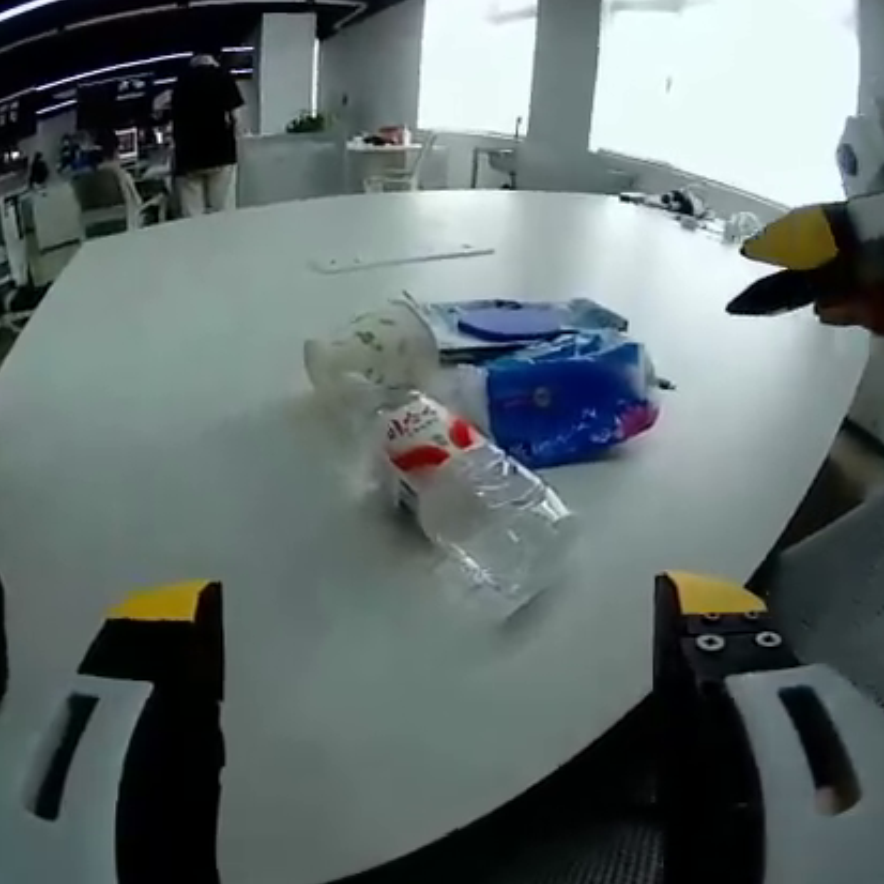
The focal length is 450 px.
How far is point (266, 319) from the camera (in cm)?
46.4
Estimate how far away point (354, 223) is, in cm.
85.7
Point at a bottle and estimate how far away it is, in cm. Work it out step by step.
Pixel: (493, 516)
Endpoints: (423, 530), (512, 459)
Apparent size = sqrt((512 - 423)^2 + (530 - 459)^2) = 114 px
True size ≈ 5.6 cm
Depth = focal length * true size / apparent size = 450 * 5.6 / 114 = 22.1 cm
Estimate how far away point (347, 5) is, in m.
4.148
